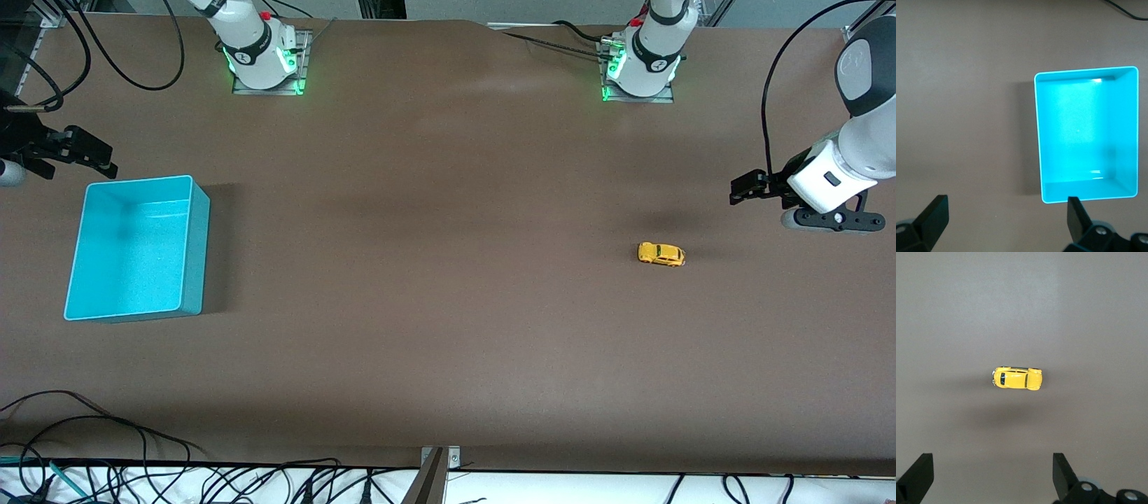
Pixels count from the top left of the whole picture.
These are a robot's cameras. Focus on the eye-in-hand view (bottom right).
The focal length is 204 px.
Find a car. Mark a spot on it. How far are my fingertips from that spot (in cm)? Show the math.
Where the fingertips would meet: pixel (993, 457), depth ≈ 16.4 cm
Car: pixel (1018, 378), depth ≈ 42.6 cm
Forward = object depth − fingertip depth = 42.6 − 16.4 = 26.2 cm
Right of the fingertips ≈ 3.5 cm
Down from the fingertips ≈ -6.5 cm
Straight-line distance = √(forward² + right² + down²) = √(26.2² + 3.5² + (-6.5)²) = 27.2 cm
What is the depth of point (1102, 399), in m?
0.47
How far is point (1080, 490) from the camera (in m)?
0.10
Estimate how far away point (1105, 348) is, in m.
0.45
